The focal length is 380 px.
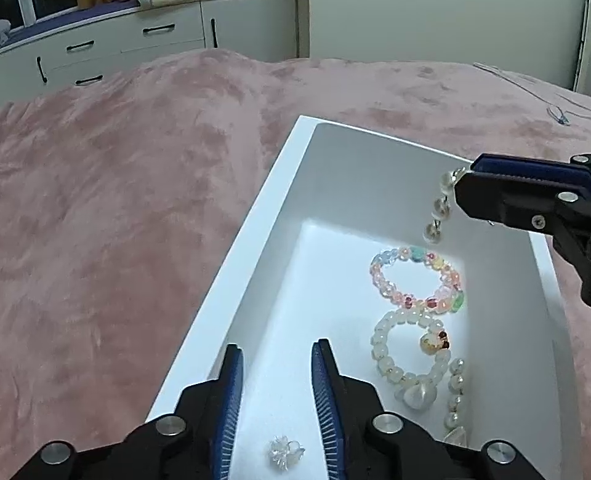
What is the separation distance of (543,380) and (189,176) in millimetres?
303

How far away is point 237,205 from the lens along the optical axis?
0.314m

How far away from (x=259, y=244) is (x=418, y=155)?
155 millimetres

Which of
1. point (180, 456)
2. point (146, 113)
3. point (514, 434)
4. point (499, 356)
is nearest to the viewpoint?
point (180, 456)

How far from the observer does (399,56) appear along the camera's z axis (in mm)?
1162

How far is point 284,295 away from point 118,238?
0.448ft

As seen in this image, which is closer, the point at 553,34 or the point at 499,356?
the point at 499,356

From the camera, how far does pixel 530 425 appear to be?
0.478 feet

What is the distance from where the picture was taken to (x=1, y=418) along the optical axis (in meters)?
0.200

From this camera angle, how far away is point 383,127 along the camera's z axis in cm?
46.6

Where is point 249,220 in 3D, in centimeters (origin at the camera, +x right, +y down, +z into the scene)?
(-2.3, -1.0, 18.8)

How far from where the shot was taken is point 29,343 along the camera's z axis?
0.239 meters

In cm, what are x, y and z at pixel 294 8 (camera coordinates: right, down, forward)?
(0.9, -90.5, 128.2)

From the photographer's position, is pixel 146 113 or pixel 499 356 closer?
pixel 499 356

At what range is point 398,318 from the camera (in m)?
0.273

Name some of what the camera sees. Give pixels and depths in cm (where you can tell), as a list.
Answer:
- white rectangular tray (263, 228): 18.5 cm
- pink blanket (53, 234): 31.0 cm
- white bead bracelet (410, 351)
- thin chain (562, 114)
- pastel bead bracelet (417, 279)
- short pearl strand (455, 405)

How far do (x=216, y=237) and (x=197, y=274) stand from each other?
0.124 ft

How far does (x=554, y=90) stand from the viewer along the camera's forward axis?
0.659m
